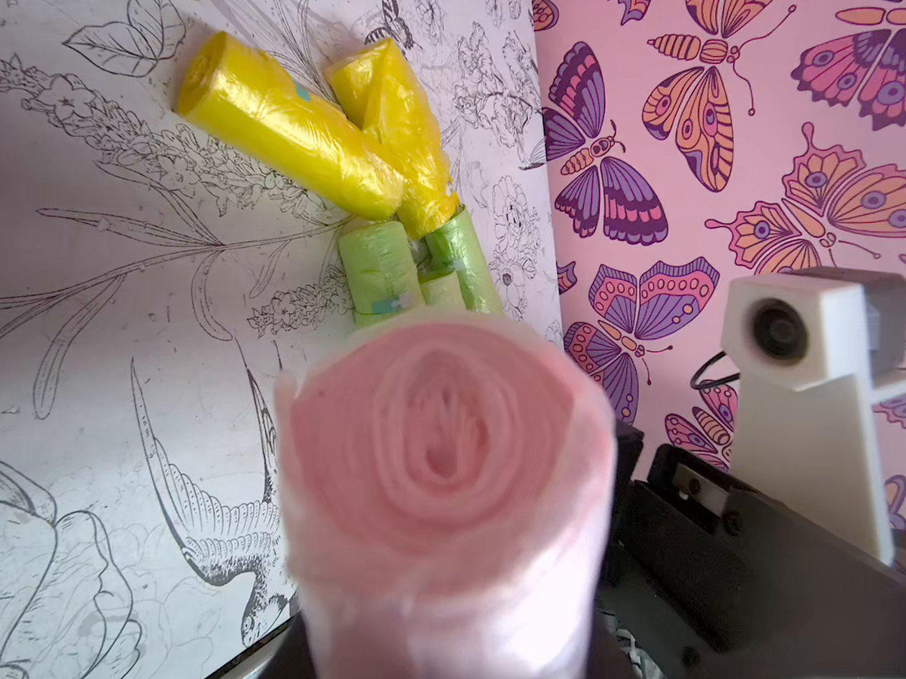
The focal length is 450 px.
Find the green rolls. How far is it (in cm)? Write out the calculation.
Position in the image: (384, 274)
Edges: (346, 276), (413, 259)
Apparent size = sqrt((413 - 346)^2 + (276 - 259)^2) = 69 px
Real size ≈ 4.9 cm
Depth = focal length * real size / apparent size = 450 * 4.9 / 69 = 32.0 cm
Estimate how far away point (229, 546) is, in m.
0.25
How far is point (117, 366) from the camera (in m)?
0.21
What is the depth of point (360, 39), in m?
0.38
